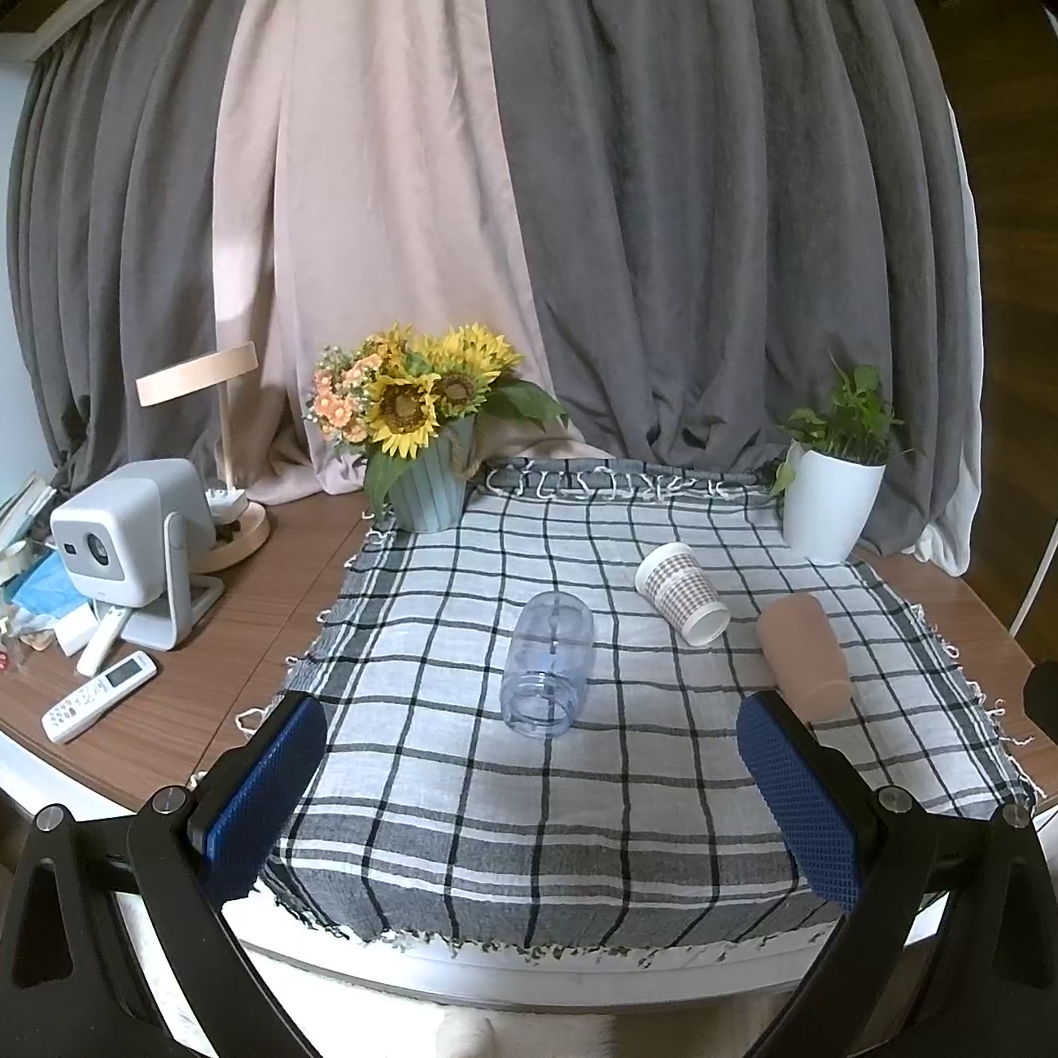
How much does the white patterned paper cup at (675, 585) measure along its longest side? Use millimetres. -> About 110 millimetres
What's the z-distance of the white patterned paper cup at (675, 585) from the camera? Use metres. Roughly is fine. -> About 0.48 metres
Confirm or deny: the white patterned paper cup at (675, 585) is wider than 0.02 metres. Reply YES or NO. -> YES
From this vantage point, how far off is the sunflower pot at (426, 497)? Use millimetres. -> About 650 millimetres
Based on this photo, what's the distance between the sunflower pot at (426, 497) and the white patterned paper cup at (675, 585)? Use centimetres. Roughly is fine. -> About 34 centimetres
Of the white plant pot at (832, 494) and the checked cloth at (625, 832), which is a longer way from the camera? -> The white plant pot
